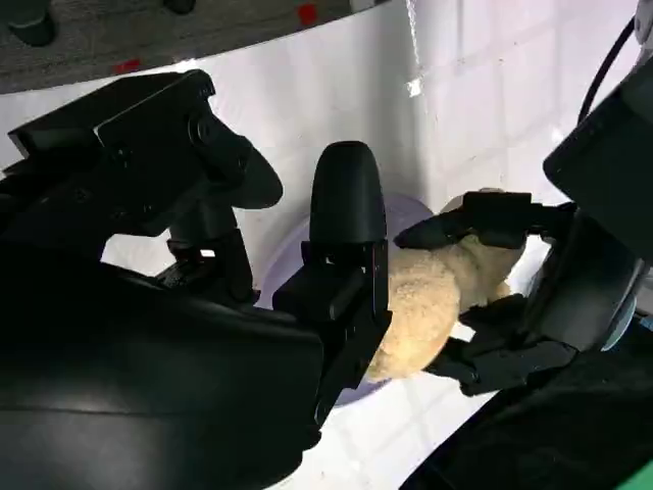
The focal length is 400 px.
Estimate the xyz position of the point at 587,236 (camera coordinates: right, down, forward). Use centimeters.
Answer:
(11.1, -0.5, 16.8)

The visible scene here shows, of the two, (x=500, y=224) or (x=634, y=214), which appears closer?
(x=634, y=214)

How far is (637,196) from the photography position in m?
0.126

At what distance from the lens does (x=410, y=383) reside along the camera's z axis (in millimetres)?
442

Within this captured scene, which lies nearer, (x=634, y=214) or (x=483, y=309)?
(x=634, y=214)

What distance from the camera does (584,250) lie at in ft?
0.554

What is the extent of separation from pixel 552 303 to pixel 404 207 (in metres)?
0.170

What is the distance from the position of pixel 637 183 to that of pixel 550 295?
6.8 cm

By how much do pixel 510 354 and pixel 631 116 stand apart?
128 millimetres

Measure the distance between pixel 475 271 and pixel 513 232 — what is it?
0.091ft

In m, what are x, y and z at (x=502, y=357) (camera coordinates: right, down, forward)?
(0.091, 0.056, 0.206)

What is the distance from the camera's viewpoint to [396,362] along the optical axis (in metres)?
0.193

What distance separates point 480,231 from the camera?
0.696ft

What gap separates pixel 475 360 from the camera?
21.4 cm

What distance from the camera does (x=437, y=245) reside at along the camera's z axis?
216mm

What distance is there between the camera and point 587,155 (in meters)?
0.127

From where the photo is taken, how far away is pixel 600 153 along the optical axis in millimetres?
125

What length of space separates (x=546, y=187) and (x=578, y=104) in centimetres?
9.0

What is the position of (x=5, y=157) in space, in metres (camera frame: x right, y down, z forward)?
(-0.175, -0.050, 0.215)

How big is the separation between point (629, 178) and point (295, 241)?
0.689ft
